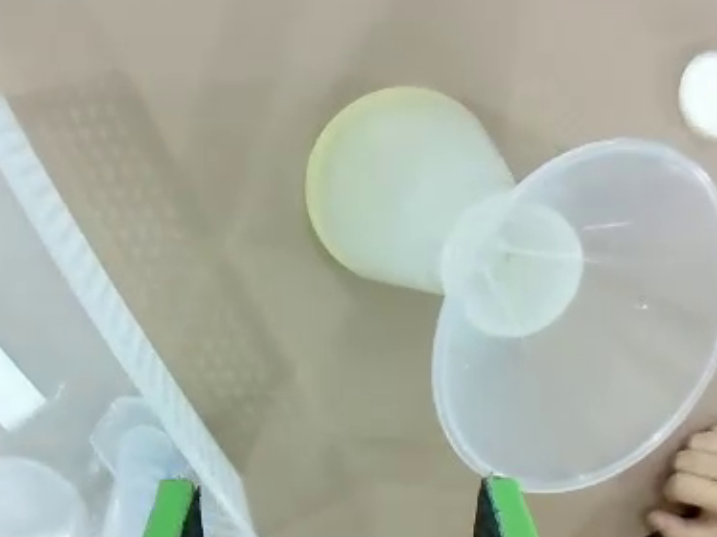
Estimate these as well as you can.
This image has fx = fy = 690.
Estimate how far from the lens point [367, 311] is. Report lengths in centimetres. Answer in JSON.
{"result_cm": 39.7}
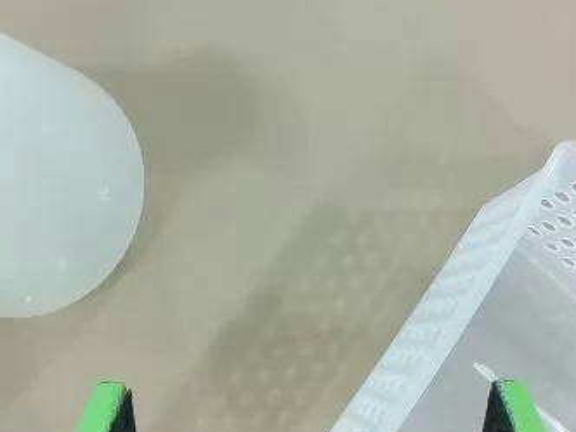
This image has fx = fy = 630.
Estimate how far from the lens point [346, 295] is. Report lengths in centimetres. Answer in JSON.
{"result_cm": 27.0}
